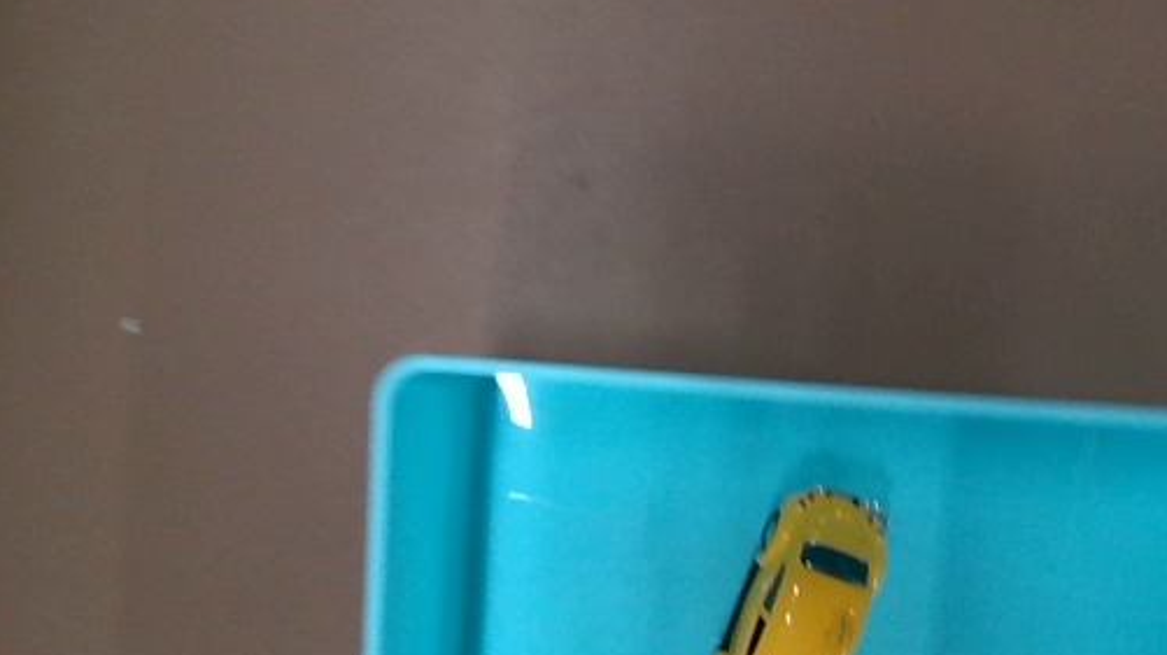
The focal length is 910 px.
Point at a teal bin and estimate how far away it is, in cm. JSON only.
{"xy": [1114, 616], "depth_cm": 35.9}
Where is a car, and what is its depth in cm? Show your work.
Pixel: (814, 579)
Edge pixels: (739, 598), (858, 645)
Apparent span = sqrt((858 - 739)^2 + (645 - 598)^2) = 128 px
Actual span: about 4.5 cm
Depth = focal length * actual span / apparent span = 910 * 4.5 / 128 = 32.0 cm
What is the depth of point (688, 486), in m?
0.360
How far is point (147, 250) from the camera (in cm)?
36.6
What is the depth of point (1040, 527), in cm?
35.6
